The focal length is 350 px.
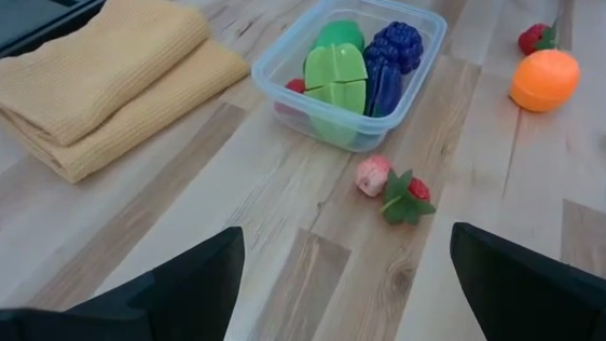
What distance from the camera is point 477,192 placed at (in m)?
0.265

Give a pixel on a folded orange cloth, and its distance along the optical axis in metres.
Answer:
(95, 73), 0.298 metres

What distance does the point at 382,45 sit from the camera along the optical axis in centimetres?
31.5

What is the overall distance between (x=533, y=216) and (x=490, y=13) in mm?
303

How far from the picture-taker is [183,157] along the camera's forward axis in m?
0.284

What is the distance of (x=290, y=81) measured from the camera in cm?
29.8

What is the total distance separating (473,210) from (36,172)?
13.16 inches

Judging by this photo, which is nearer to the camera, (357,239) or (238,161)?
(357,239)

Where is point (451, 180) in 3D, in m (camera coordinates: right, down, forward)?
(0.117, 0.008, 0.272)

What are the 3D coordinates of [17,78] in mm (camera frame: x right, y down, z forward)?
(-221, -71, 277)

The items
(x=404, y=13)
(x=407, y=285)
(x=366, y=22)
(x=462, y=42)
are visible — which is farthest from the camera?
(x=462, y=42)

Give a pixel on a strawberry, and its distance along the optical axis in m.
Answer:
(395,187), 0.234 m

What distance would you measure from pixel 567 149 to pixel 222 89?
31.2 centimetres

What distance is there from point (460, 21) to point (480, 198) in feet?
0.871

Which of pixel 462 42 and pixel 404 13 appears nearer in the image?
pixel 404 13

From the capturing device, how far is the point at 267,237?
0.787 feet

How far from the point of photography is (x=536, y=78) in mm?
301

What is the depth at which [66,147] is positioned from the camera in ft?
0.850

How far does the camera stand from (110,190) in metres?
0.263
